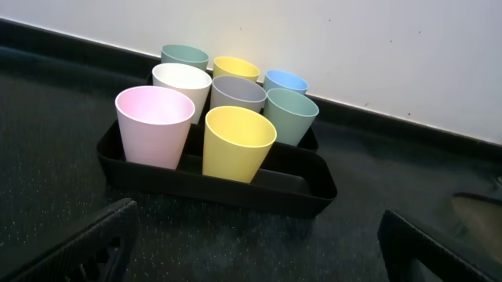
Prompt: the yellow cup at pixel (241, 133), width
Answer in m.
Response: 0.069 m.

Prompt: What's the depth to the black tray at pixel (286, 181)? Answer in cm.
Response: 37.5 cm.

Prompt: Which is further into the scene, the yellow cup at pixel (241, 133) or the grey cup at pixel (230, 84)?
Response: The grey cup.

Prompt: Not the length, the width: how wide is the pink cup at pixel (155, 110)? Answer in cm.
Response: 6.8 cm.

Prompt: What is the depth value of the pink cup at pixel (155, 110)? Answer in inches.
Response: 12.0 in.

